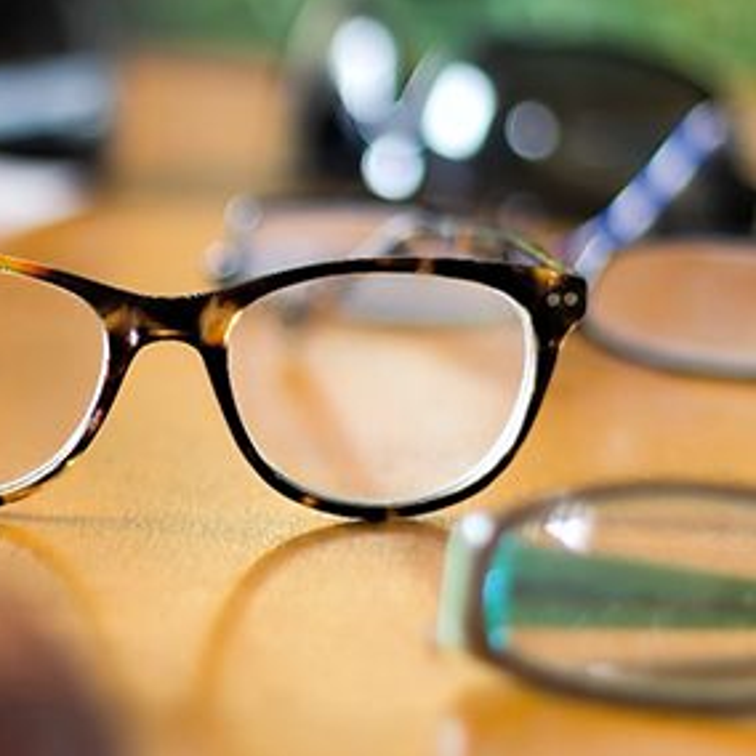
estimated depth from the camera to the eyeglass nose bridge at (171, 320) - 48.5 centimeters.
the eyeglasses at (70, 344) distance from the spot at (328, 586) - 7.7 centimeters.
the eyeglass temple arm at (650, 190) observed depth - 64.9 centimeters.
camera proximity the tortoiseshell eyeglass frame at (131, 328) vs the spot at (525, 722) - The spot at (525, 722).
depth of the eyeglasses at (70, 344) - 50.9 centimeters.
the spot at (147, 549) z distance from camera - 46.5 centimeters.
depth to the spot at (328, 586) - 45.3 centimeters.
